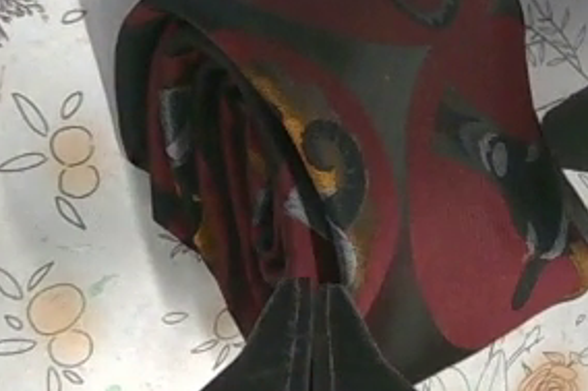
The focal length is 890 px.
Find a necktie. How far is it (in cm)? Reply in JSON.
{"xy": [330, 125], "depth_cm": 15.6}
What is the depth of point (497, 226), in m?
0.175
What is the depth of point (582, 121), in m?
0.226
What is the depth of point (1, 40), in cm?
18.8
